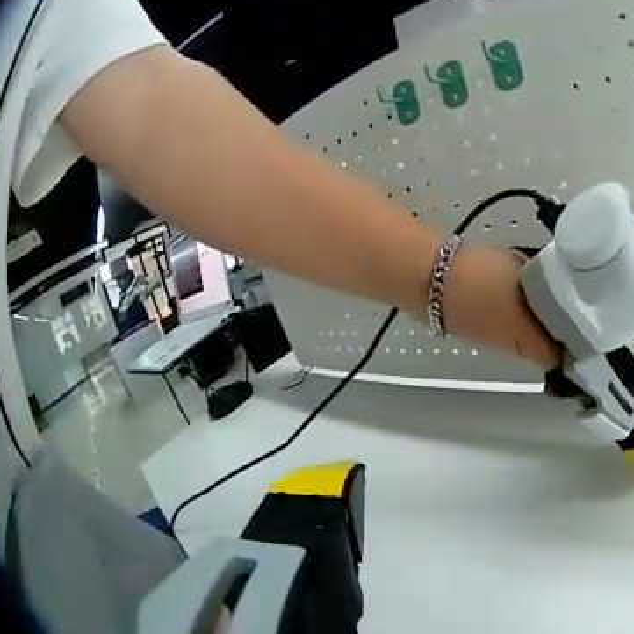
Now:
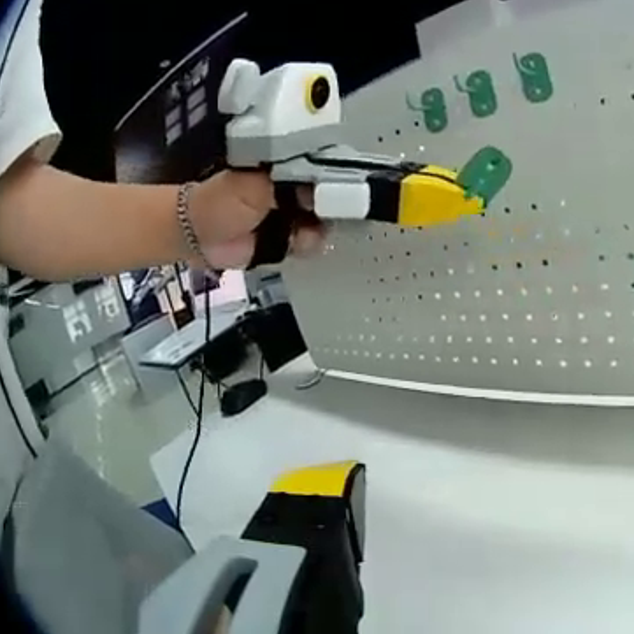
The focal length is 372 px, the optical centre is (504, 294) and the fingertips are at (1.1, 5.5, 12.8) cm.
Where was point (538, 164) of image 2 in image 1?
[510, 152]
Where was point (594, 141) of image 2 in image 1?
[566, 127]
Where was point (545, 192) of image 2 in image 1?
[517, 180]
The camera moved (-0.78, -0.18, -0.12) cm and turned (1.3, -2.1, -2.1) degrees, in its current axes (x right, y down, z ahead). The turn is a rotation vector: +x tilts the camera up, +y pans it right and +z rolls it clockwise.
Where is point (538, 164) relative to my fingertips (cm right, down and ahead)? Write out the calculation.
In image 1: (510, 152)
Lens distortion: small
Without the rotation = (510, 152) rotated by (-1.3, 2.1, 2.1) degrees = (529, 162)
Disparity in x = 529 - 538 = -9 px, too small to triangulate
Estimated depth ≈ 30.1 cm
Right of the camera ≈ 2.9 cm
Down from the camera ≈ -11.1 cm
Offset = (right, down, depth) - fingertips = (2.9, -11.1, 30.1) - (1.1, 5.5, 12.8) = (1.8, -16.6, 17.3) cm
Between the fingers? no
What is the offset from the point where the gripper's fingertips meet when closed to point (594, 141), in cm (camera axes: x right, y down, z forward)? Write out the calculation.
In image 1: (566, 127)
Lens distortion: too large to triangulate
Estimated depth ≈ 27.4 cm
Right of the camera ≈ 7.2 cm
Down from the camera ≈ -12.3 cm
Offset = (right, down, depth) - fingertips = (7.2, -12.3, 27.4) - (1.1, 5.5, 12.8) = (6.1, -17.8, 14.6) cm
Between the fingers? no
